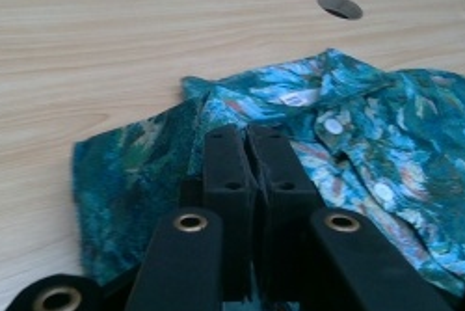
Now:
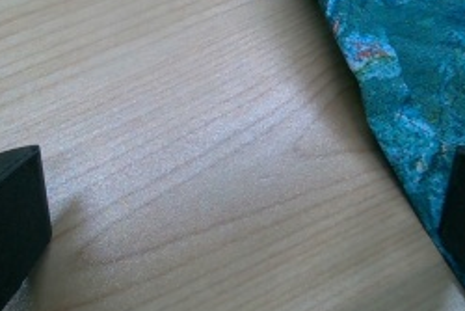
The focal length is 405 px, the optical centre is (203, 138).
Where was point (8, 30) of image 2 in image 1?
out of view
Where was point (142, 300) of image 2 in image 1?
out of view
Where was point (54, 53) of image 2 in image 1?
out of view
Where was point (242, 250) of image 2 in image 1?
out of view
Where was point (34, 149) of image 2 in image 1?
on the gripper
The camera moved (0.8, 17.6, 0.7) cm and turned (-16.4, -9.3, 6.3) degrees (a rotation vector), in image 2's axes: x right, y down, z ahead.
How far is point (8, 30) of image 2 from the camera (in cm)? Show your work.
In image 1: out of view, so can't triangulate
Depth by eye ≈ 12.3 cm
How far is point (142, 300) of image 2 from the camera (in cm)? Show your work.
In image 1: out of view, so can't triangulate
Depth by eye ≈ 8.9 cm
